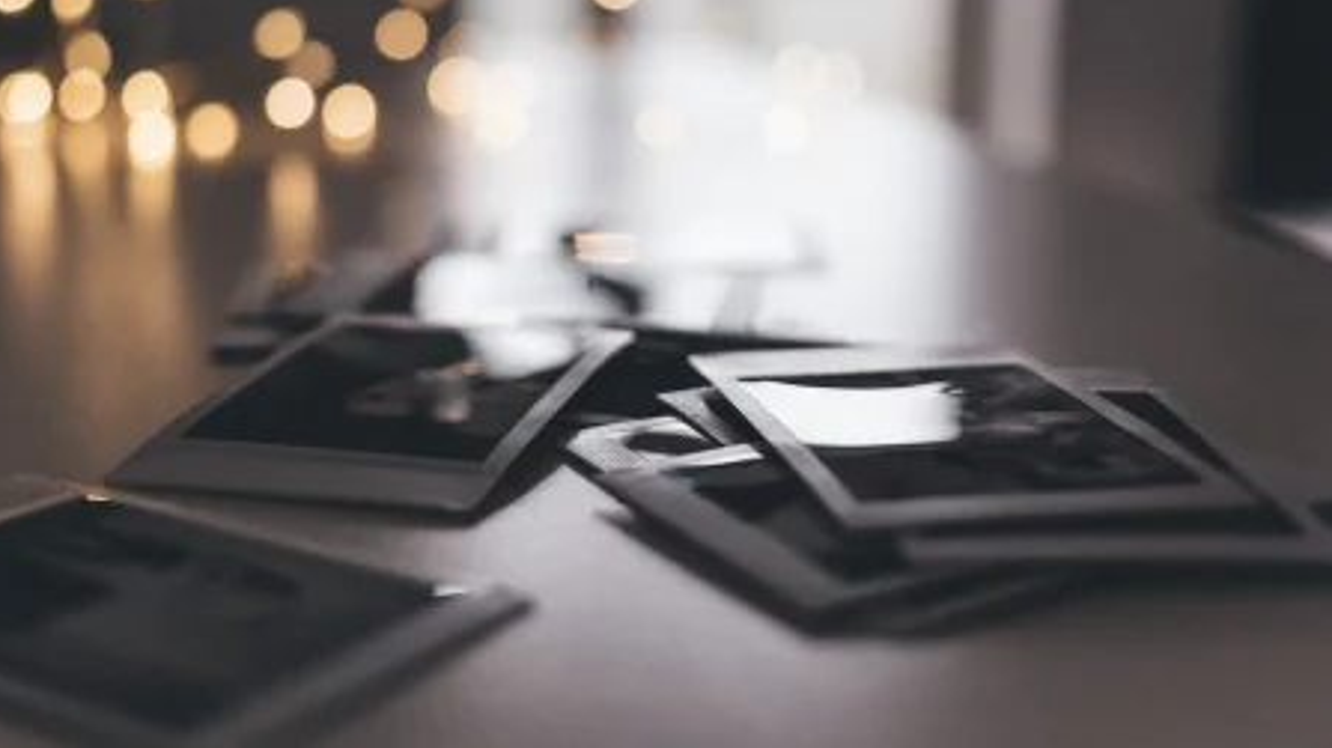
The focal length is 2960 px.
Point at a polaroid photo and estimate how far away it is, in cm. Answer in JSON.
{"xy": [958, 439], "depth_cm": 64.0}
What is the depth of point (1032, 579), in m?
0.588
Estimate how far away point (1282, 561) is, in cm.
59.0
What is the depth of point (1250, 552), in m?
0.590
